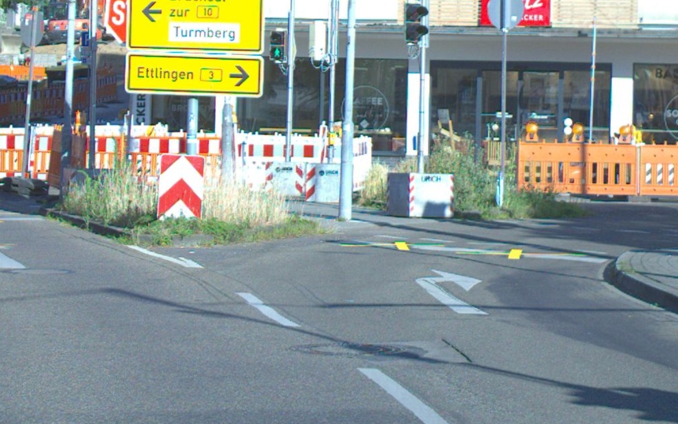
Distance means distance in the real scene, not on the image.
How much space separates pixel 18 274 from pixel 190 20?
844 centimetres

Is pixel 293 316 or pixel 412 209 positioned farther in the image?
pixel 412 209

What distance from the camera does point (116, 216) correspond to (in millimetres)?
29571

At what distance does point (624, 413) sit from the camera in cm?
1206

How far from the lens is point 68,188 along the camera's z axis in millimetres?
38151

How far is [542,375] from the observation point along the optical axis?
13752mm

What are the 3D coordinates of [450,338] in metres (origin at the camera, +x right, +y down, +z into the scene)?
(0.76, 0.85, 16.04)

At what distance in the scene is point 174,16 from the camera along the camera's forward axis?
29.1 metres

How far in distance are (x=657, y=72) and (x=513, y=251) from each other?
27.7 metres

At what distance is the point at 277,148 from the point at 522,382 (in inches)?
1280

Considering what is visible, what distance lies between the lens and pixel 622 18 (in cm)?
4718

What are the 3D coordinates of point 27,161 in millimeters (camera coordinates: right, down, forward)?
(-6031, -955, 45257)

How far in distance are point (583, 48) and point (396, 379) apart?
35.8 metres

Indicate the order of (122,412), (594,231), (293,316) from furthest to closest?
(594,231) → (293,316) → (122,412)

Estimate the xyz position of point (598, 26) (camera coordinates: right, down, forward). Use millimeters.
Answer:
(5208, -3698, 47121)

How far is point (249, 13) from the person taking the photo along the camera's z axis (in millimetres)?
29157

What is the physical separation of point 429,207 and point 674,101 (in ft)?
54.9

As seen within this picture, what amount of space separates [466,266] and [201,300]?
5.21m

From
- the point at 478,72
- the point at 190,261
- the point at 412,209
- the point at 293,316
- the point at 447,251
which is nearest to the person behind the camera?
the point at 293,316

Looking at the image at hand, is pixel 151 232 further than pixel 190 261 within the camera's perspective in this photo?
Yes

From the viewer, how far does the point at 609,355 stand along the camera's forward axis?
15093mm

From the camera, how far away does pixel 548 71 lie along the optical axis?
53.5 meters
